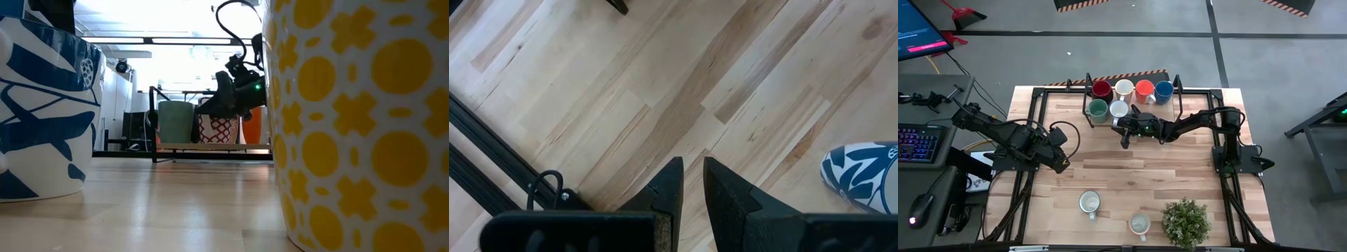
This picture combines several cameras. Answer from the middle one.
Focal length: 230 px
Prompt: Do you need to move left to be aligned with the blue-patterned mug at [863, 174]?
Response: no

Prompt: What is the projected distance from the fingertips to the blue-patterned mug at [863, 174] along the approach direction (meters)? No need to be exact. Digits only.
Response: 0.09

